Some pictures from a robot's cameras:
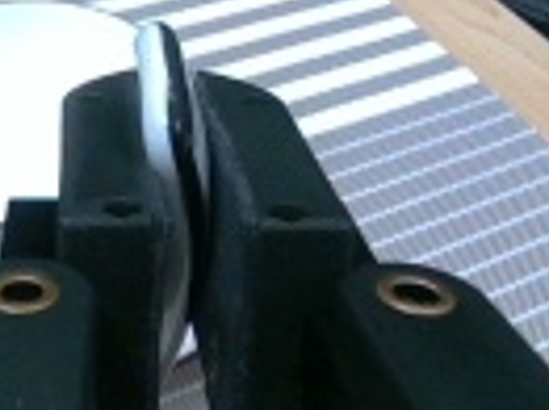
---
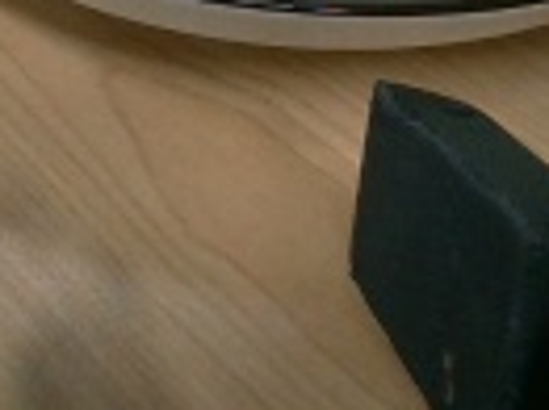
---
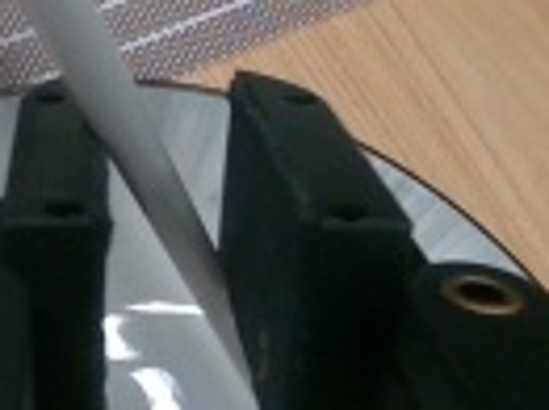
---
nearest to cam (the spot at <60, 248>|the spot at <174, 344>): spot at <60, 248>
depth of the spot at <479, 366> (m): 0.068
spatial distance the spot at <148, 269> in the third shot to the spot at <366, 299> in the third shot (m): 0.108
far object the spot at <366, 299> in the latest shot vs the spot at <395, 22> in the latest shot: spot at <395, 22> in the latest shot
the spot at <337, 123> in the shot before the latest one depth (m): 0.148
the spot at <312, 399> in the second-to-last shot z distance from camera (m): 0.125
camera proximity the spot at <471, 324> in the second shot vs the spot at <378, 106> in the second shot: spot at <471, 324> in the second shot
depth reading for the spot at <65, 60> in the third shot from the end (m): 0.344
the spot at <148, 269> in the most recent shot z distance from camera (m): 0.184
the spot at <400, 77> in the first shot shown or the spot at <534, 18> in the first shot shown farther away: spot at <534, 18> in the first shot shown
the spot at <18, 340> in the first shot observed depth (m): 0.063
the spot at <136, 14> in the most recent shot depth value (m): 0.225
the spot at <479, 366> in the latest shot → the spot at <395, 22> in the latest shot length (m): 0.200
